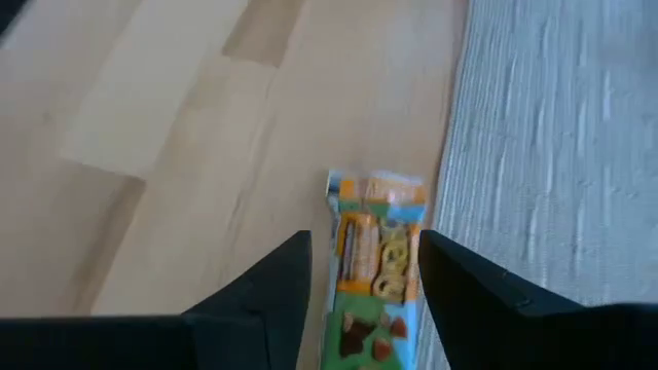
Compare the surface at (475, 73) with the surface at (247, 169): which one is closer to the camera? Reply in plain English.
=> Between the surface at (475, 73) and the surface at (247, 169), the one closer to the camera is the surface at (247, 169).
how far is the surface at (475, 73) from the surface at (497, 297) in real life
Answer in metres. Reply in plain English.
=> The real-world distance between the surface at (497, 297) and the surface at (475, 73) is approximately 0.141 metres.
Tell me the distance from the viewpoint to the surface at (601, 225). Answer in metres. Reply in plain English.
=> The estimated depth of the surface at (601, 225) from the camera is 0.147 metres.
